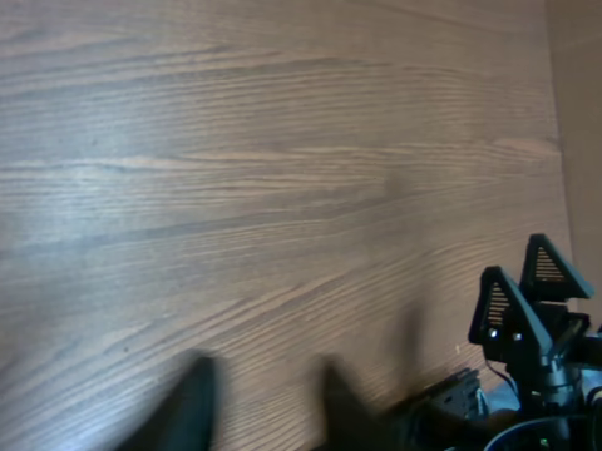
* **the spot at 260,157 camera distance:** 47.2 cm.
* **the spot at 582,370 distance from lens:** 44.5 cm.
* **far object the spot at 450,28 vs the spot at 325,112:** The spot at 450,28.
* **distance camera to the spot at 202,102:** 43.2 cm.
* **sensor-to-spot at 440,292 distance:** 65.6 cm.
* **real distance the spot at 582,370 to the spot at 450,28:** 54.2 cm.
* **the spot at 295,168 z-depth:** 50.1 cm.
